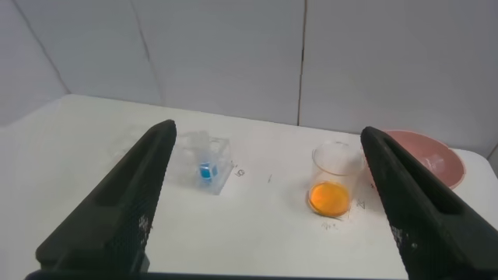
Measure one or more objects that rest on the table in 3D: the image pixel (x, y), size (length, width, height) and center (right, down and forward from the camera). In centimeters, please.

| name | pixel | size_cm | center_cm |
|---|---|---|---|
| clear cup | [338, 166] | [8.5, 8.5, 10.3] | [14.7, 6.6, 42.7] |

